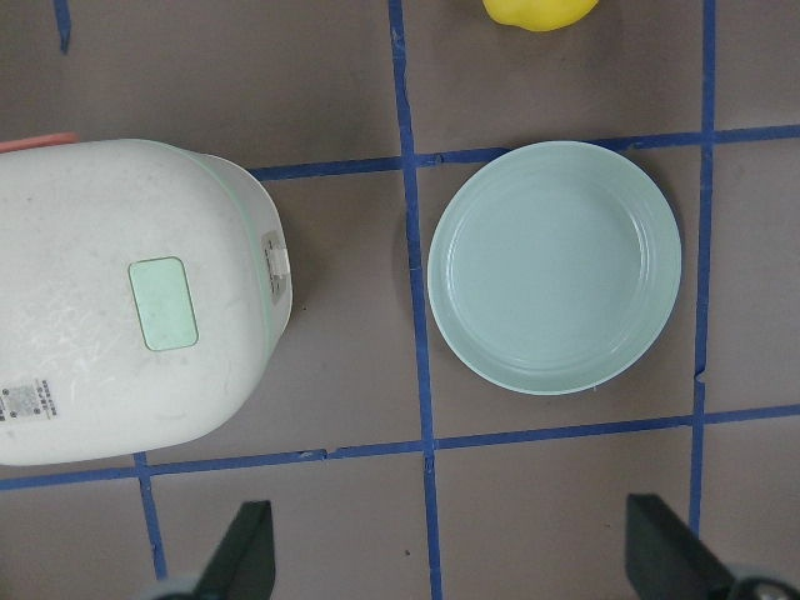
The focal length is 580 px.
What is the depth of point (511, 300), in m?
0.469
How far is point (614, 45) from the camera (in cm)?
44.0
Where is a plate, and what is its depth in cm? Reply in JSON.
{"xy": [554, 261], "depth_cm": 46.5}
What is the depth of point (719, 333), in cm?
49.1
